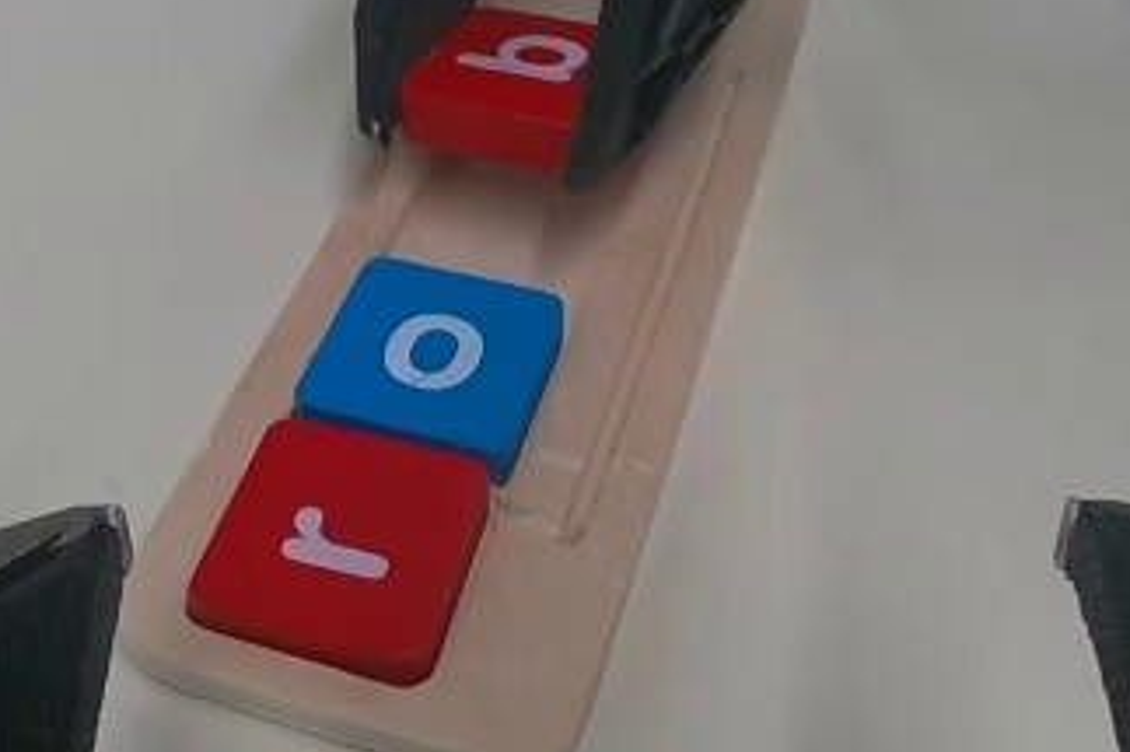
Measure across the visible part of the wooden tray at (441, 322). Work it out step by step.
Physical size: about 6.1 cm
Edges: (301, 278), (688, 401)
Apparent size = sqrt((688 - 301)^2 + (401 - 278)^2) = 406 px
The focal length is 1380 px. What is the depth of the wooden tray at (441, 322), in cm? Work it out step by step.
Depth = focal length * physical size / apparent size = 1380 * 6.1 / 406 = 20.7 cm
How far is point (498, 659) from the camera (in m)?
0.168
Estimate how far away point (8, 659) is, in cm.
8.2
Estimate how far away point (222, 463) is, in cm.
18.8
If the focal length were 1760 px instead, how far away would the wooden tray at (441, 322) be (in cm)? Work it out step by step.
Depth = focal length * physical size / apparent size = 1760 * 6.1 / 406 = 26.4 cm
